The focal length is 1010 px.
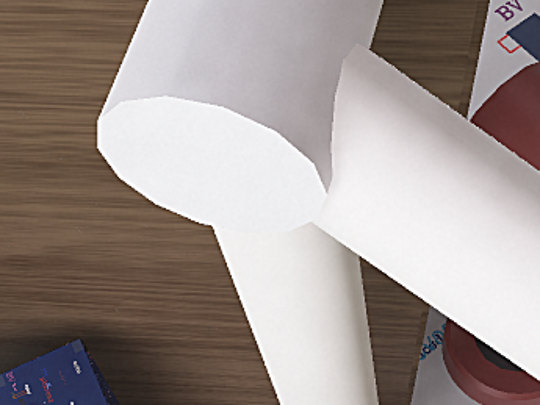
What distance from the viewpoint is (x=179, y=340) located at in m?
0.64

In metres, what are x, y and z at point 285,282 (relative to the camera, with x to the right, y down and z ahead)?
(0.005, 0.026, 0.325)

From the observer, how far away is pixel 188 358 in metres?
0.67

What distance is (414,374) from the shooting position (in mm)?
672

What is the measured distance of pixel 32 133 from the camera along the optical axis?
1.456 ft

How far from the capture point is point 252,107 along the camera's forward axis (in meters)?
0.23

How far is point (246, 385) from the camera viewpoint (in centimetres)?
70.5

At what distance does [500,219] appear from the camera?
0.25m

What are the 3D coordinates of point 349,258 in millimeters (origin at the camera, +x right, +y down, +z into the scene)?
(27, 19, 340)

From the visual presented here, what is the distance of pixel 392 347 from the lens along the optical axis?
2.051 feet

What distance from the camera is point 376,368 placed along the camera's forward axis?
65.8 cm

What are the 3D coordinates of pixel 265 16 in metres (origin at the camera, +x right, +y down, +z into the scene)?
(-0.001, -0.044, 0.242)
